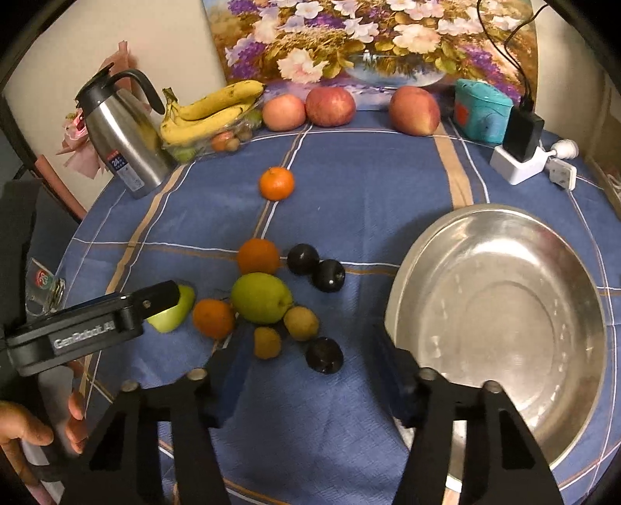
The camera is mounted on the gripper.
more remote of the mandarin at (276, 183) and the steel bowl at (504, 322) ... The mandarin
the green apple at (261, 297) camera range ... 165 millimetres
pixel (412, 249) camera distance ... 158 millimetres
